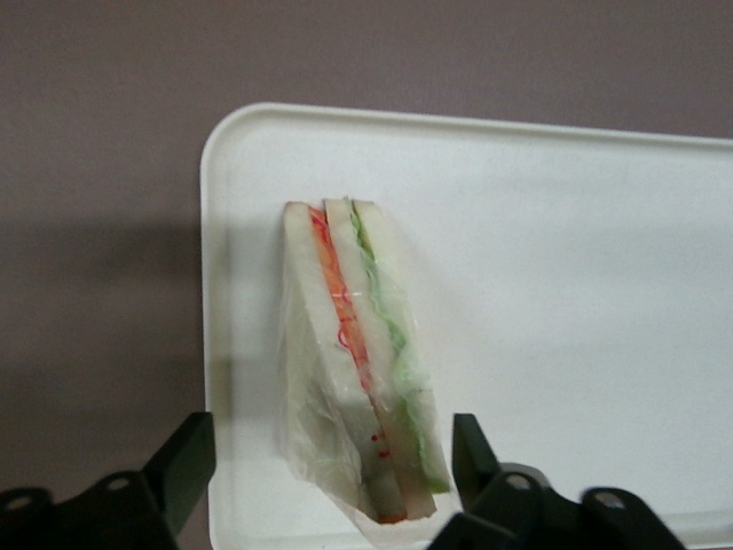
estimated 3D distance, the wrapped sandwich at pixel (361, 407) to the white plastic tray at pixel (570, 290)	6.9 inches
